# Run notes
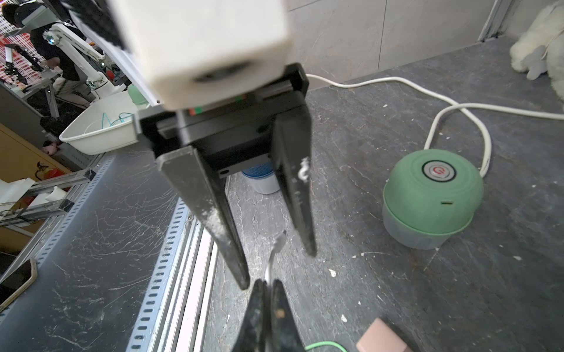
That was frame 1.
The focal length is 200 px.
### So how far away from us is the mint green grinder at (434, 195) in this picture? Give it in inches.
7.8 inches

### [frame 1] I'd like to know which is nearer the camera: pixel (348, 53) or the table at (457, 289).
the table at (457, 289)

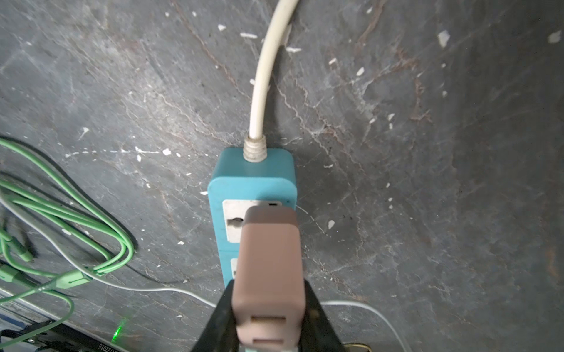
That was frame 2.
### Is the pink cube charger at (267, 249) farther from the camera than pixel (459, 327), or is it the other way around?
pixel (459, 327)

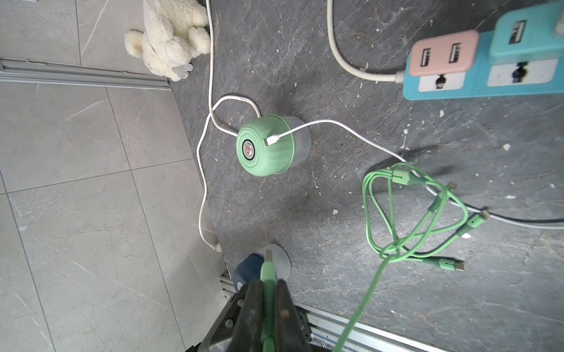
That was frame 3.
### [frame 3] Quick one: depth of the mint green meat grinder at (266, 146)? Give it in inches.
10.6 inches

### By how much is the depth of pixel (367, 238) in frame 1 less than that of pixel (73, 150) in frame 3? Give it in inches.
10.1 inches

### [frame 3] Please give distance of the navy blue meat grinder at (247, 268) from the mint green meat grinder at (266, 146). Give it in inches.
10.1 inches

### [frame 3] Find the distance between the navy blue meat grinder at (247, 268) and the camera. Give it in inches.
15.9 inches

